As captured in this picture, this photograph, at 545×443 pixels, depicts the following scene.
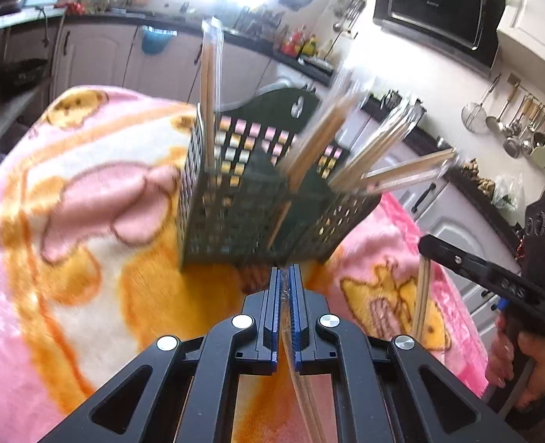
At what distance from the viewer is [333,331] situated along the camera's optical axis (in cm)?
7.1

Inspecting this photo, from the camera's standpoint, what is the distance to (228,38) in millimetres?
1017

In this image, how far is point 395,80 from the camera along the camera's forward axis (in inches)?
45.95

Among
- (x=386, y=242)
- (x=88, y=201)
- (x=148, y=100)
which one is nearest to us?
(x=88, y=201)

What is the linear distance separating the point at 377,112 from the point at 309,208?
78.6 centimetres

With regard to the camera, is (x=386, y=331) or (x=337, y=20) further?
(x=337, y=20)

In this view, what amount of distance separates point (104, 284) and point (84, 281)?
1.9 cm

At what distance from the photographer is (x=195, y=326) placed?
17.0cm

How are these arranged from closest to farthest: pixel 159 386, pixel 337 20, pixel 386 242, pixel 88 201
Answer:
1. pixel 159 386
2. pixel 88 201
3. pixel 386 242
4. pixel 337 20

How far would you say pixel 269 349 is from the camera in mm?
67

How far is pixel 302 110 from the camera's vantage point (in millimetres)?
205

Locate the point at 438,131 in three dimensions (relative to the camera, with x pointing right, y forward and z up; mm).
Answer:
(907, 1019, 496)

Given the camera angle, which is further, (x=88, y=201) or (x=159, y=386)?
(x=88, y=201)

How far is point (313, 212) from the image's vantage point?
20.7 centimetres

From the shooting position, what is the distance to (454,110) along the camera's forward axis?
916 mm

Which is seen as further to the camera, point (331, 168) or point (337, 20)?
point (337, 20)

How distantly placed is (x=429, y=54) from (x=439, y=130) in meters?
0.508

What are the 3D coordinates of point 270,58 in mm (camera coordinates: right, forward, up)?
(-20, 1224, 992)

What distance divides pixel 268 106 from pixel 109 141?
0.249 meters

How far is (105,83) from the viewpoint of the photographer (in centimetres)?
86.1

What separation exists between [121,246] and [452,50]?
157.8 cm

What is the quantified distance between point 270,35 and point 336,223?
1.866 meters

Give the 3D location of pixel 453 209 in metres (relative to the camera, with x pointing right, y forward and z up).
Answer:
(0.572, 0.602, 0.035)
